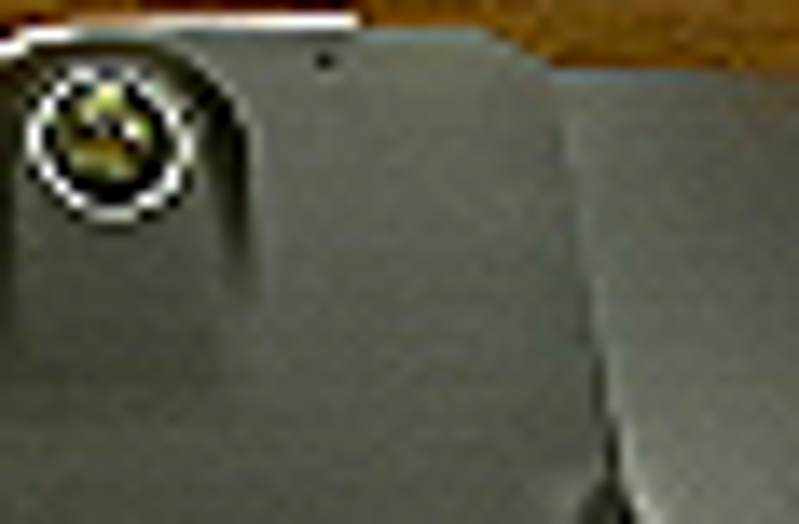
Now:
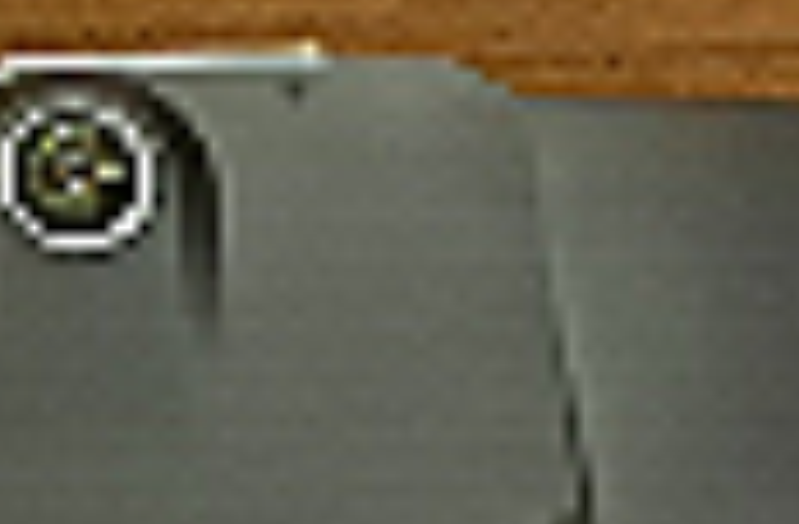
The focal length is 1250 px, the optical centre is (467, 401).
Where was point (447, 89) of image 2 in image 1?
[481, 60]
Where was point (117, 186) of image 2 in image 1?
[148, 155]
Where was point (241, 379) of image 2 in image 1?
[274, 346]
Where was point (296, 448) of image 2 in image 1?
[330, 414]
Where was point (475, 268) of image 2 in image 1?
[506, 236]
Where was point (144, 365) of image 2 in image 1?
[179, 332]
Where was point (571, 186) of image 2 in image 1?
[599, 156]
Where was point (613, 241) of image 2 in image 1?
[641, 211]
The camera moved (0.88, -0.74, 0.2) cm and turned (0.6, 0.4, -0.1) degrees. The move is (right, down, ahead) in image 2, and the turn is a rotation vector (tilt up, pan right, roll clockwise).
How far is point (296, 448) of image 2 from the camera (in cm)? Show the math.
Match in image 1: (330, 414)
Lens distortion: small
Corrected for the turn = (330, 414) rotated by (-0.6, -0.4, 0.1) degrees = (321, 427)
Disparity in x = 321 − 296 = 25 px
Pixels from centre = 321 − 467 = -146 px
Depth = (focal length × move right − pixels from centre × move ahead) ÷ disparity = (1250 × 0.88 − (-146) × 0.2) ÷ 25 = (1100 − (-29.2)) ÷ 25 = 1129.2 ÷ 25 = 45.2 cm
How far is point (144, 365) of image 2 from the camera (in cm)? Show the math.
Match in image 1: (179, 332)
Lens distortion: small
Corrected for the turn = (179, 332) rotated by (-0.6, -0.4, 0.1) degrees = (170, 345)
Disparity in x = 170 − 144 = 26 px
Pixels from centre = 170 − 467 = -297 px
Depth = (focal length × move right − pixels from centre × move ahead) ÷ disparity = (1250 × 0.88 − (-297) × 0.2) ÷ 26 = (1100 − (-59.4)) ÷ 26 = 1159.4 ÷ 26 = 44.6 cm
